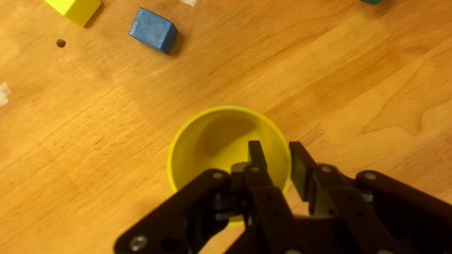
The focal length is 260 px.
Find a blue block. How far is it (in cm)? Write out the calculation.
Position in the image: (154, 31)
Endpoints: (147, 45), (161, 16)
Size in pixels = sqrt((161 - 147)^2 + (45 - 16)^2) = 32 px
Actual size: about 3.0 cm
Depth = focal length * actual size / size in pixels = 260 * 3.0 / 32 = 24.4 cm
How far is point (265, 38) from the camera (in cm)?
27.7
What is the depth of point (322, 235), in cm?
8.7
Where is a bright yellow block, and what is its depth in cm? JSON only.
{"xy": [74, 12], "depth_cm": 25.3}
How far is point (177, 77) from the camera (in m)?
0.280
